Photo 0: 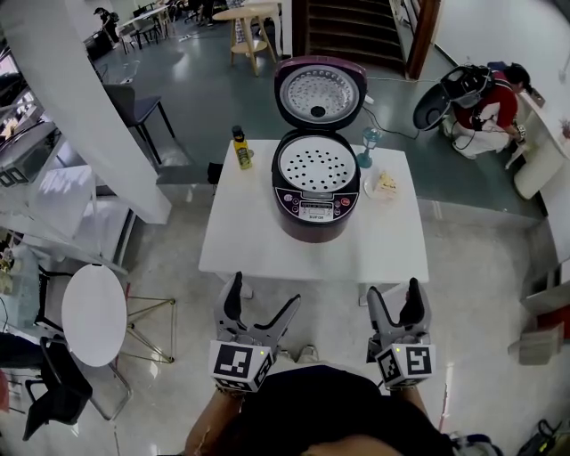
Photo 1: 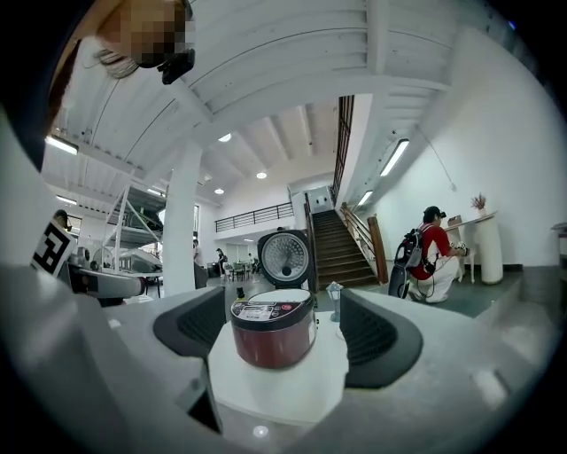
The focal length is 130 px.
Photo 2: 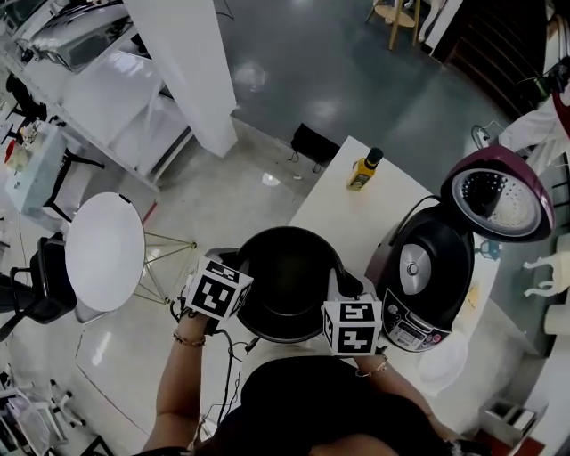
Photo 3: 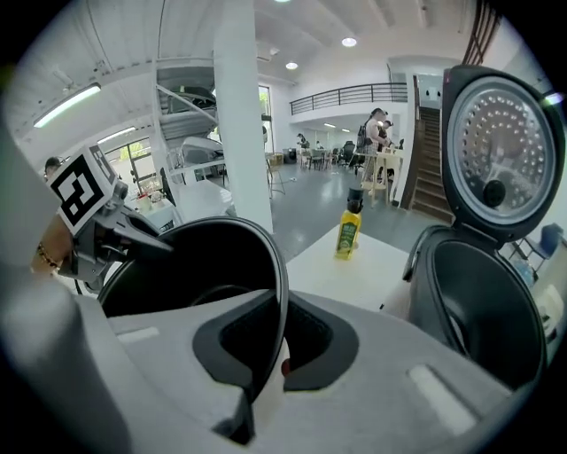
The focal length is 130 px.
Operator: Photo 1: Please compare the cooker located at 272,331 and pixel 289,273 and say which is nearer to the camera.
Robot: The cooker located at 272,331
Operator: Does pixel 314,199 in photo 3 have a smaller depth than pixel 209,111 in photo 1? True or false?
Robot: False
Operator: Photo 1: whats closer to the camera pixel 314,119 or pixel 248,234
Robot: Pixel 314,119
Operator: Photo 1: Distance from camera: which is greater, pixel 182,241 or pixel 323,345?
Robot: Pixel 182,241
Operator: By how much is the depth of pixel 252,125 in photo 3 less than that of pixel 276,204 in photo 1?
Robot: 5.90 m
